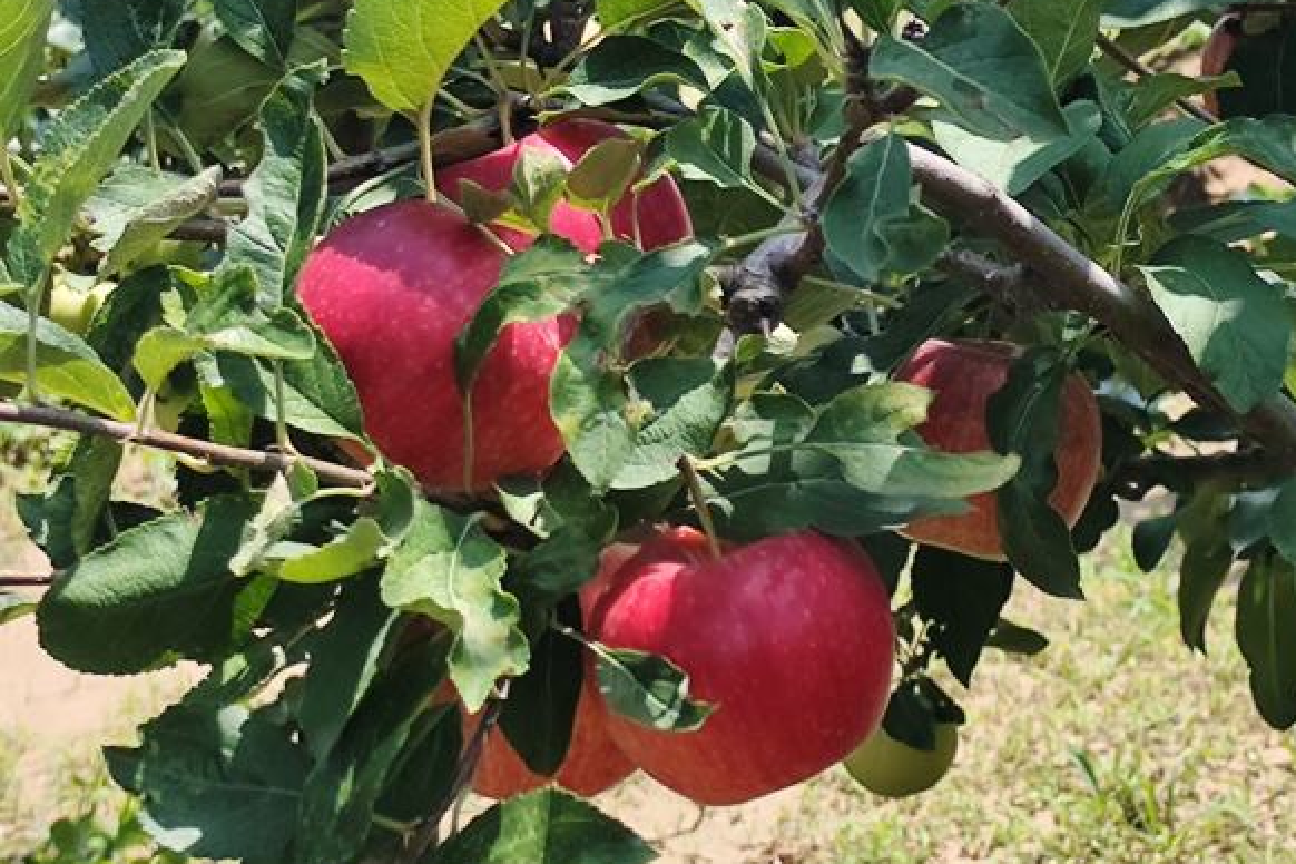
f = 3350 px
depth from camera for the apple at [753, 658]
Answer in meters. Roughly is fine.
roughly 0.88 metres
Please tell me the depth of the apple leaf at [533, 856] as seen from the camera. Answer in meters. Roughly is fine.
roughly 0.82 metres
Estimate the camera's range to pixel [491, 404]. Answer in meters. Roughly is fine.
roughly 0.84 metres
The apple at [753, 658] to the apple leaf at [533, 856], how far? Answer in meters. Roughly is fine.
roughly 0.09 metres
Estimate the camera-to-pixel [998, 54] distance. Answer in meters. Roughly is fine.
roughly 0.80 metres
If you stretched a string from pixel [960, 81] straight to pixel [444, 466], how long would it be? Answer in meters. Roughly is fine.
roughly 0.17 metres
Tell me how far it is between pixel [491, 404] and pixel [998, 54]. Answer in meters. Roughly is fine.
roughly 0.16 metres
